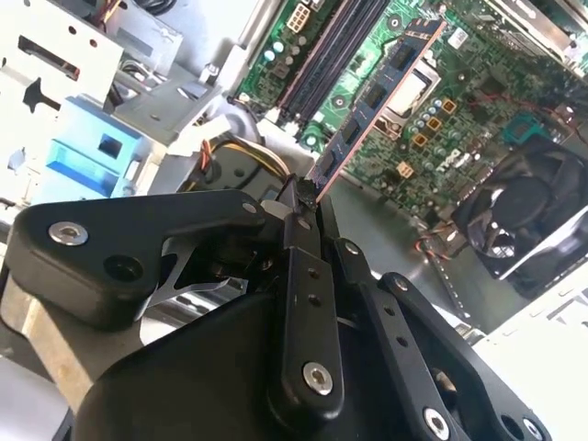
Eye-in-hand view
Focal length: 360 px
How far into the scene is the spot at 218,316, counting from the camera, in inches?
2.9 inches.
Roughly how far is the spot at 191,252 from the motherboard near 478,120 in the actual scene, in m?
0.323 meters.
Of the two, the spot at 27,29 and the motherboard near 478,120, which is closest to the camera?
The spot at 27,29.
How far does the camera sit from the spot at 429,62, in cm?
30.6 centimeters.
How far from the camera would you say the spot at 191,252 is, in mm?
95 millimeters.
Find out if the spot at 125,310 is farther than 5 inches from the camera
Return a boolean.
False
